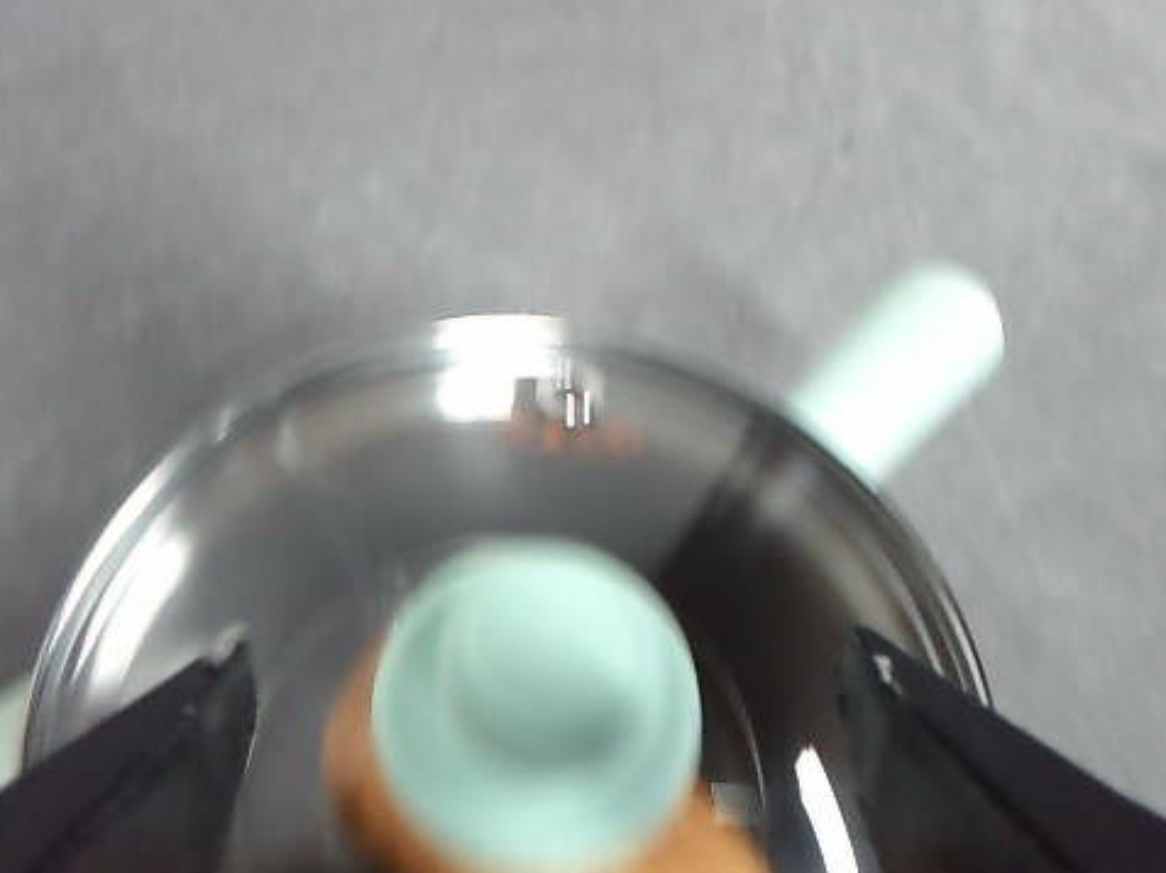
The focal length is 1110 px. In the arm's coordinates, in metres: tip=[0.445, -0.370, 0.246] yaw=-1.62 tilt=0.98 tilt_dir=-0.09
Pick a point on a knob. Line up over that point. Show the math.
Knob: at (536, 705)
Spot straight below the gripper: (545, 742)
Gap right in the image ≈ -0.001 m
Gap up in the image ≈ 0.005 m
Image right, in the arm's axes = (cos(yaw), sin(yaw)) = (cos(-1.62), sin(-1.62)) = (-0.049, -0.999)
Image up, in the arm's axes = (-sin(yaw), cos(yaw)) = (0.999, -0.049)
Move = gap right * image right + gap up * image up = -0.001 * (-0.049, -0.999) + 0.005 * (0.999, -0.049) = (0.005, 0.001) m
Goal = tip + move = (0.445, -0.370) + (0.005, 0.001) = (0.450, -0.369) m
Length of the move = sqrt(0.005^2 + 0.001^2) = 0.005 m
Lined up before the move (within 0.02 m)? 0.005 < 0.02, so yes
